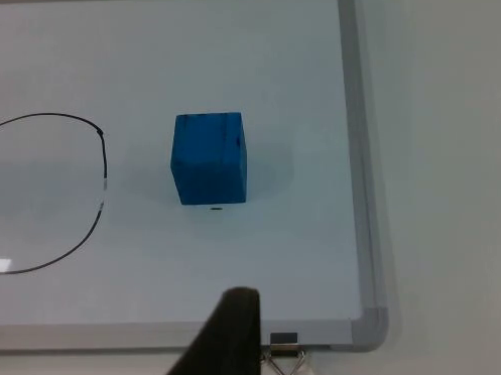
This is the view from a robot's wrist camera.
1. To retreat from the hand-drawn black circle, should a gripper at the image's centre head right or left in the picture?
right
2. Would a sleeve tailored to the blue cube seen at column 210, row 152 be too loose on the metal binder clip?
yes
3. Suppose each object is pasted where the other one was. Is the blue cube seen at column 210, row 152 now to the left or right of the hand-drawn black circle?
left
4. Would a photo of the metal binder clip taken from the same distance as one of the blue cube seen at column 210, row 152 show it smaller?
yes
